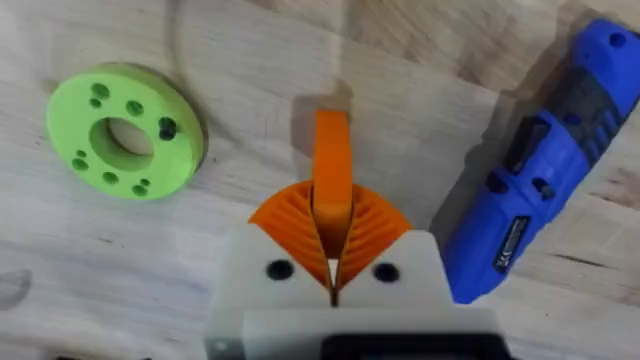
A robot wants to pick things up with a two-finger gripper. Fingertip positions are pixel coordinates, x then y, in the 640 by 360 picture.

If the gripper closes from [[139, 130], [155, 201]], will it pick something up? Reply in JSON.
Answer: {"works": true}

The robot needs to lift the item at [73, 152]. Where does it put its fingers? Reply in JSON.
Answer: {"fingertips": [[53, 66], [132, 128]]}

